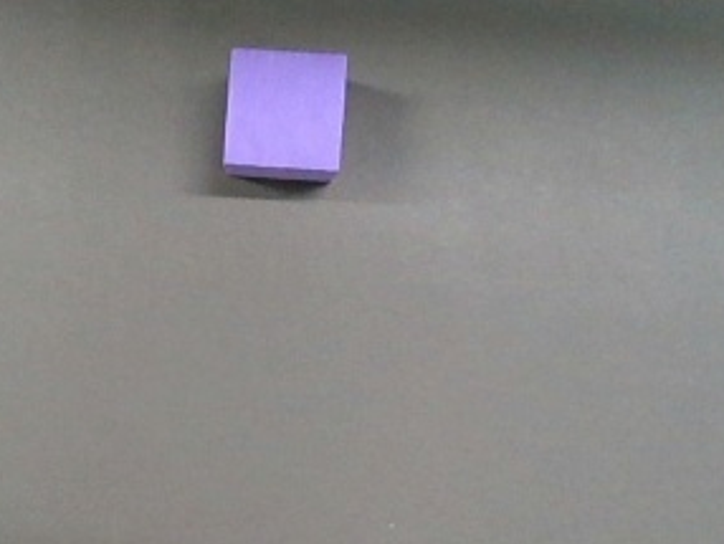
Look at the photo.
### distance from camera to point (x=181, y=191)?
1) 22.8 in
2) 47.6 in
1

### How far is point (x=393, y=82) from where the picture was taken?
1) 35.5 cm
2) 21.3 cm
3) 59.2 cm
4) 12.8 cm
3

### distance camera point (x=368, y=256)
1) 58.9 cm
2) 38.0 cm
1

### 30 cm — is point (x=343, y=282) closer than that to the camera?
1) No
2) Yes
1

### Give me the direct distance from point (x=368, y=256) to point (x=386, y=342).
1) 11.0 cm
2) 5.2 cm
2

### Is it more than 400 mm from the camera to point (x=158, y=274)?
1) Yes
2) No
1

